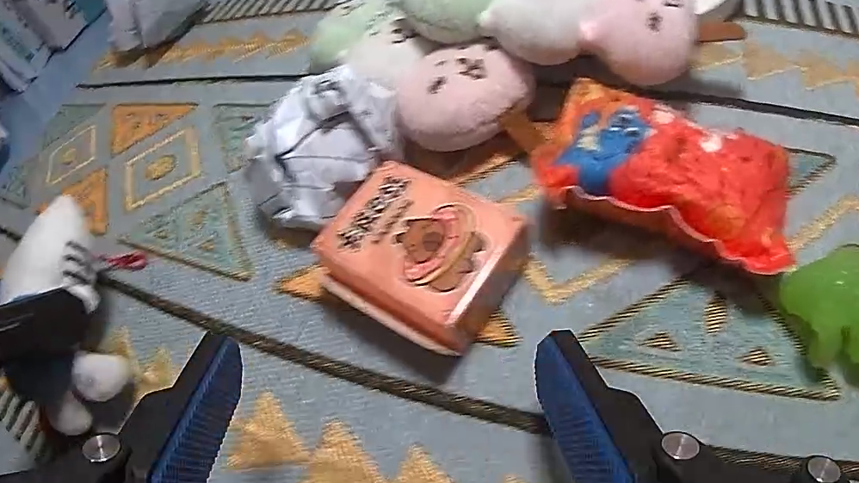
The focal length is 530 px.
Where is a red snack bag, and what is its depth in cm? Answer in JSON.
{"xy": [663, 169], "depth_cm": 13.8}
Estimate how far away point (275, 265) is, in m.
0.20
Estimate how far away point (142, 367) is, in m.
0.18
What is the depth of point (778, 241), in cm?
12.4
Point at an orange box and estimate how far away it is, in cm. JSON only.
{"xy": [423, 255], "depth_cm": 15.3}
